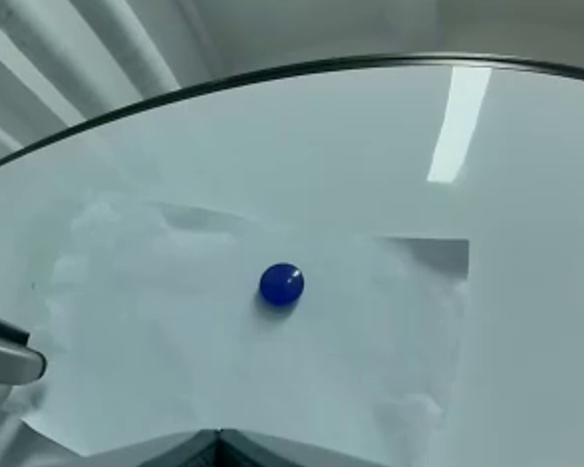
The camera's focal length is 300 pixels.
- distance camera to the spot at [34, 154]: 393 millimeters
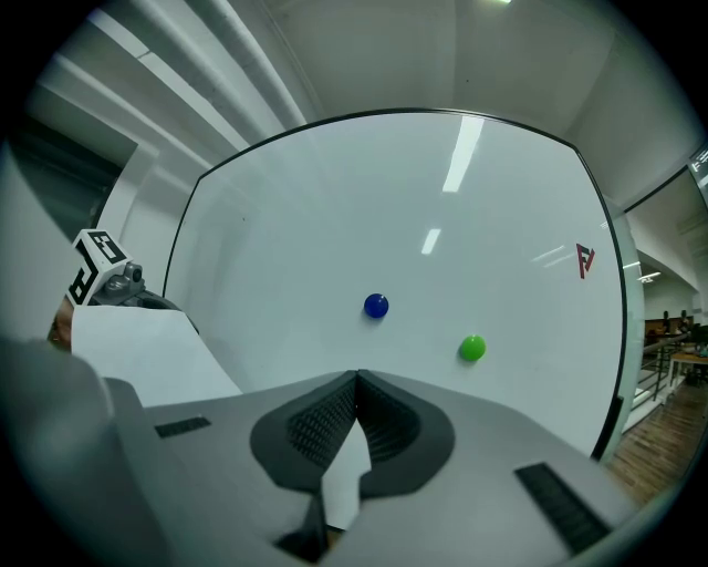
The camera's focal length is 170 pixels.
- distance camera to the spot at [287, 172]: 290 millimeters
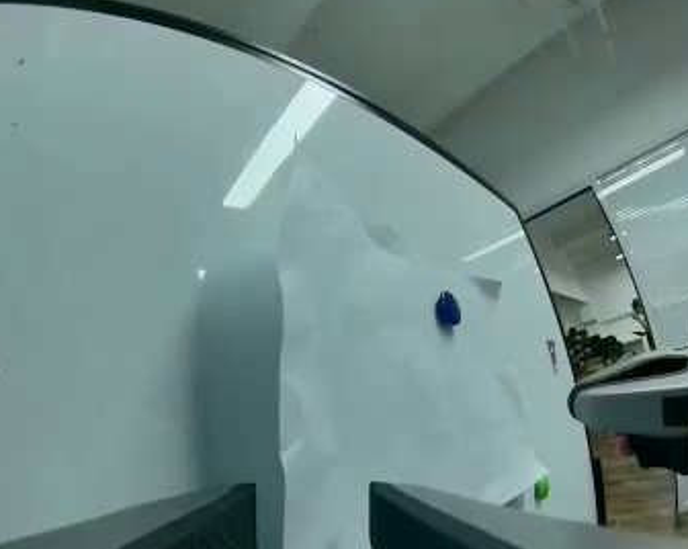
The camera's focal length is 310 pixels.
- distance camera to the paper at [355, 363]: 165 millimeters
